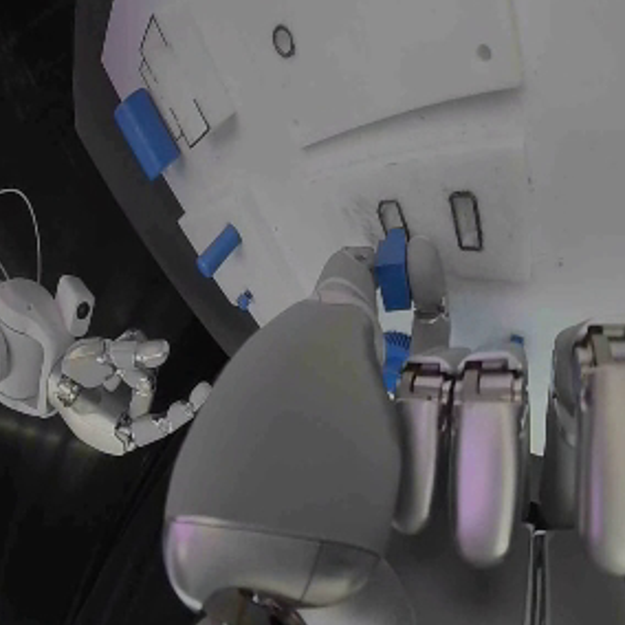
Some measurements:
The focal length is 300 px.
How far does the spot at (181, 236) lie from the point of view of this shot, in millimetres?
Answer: 394 mm
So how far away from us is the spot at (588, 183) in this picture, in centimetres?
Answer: 6.9 cm
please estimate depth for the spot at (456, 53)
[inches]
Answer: 2.8 in
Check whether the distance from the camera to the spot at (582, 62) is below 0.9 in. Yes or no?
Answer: No
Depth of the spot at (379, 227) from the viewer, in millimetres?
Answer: 143 mm
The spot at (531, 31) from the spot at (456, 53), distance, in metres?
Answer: 0.025 m
